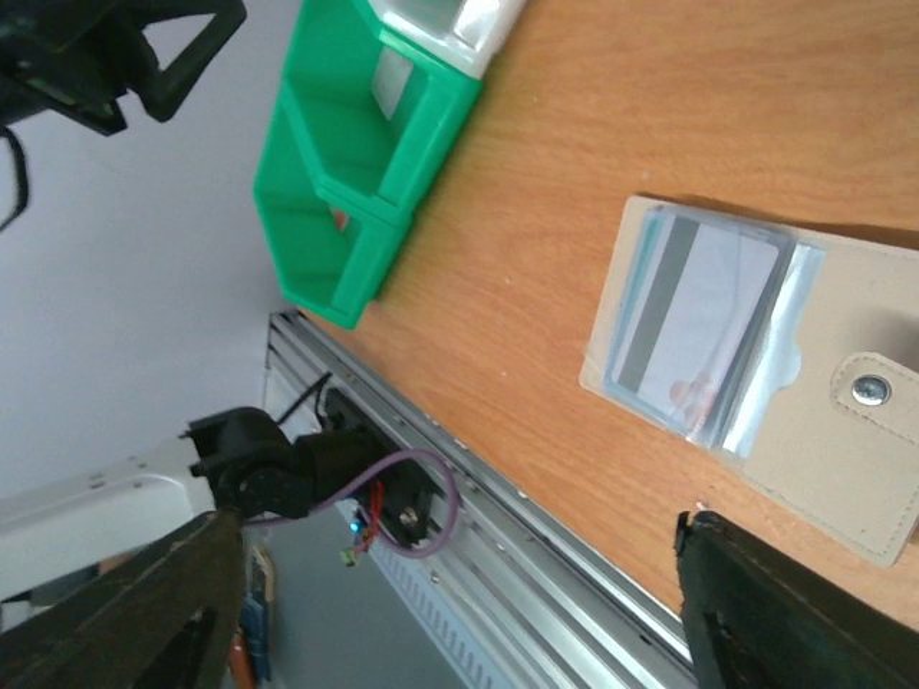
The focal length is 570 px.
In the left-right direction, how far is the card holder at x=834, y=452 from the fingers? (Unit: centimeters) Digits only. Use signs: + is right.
13.8
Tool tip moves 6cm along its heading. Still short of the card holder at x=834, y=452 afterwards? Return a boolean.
True
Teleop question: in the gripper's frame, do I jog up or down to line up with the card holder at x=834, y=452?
down
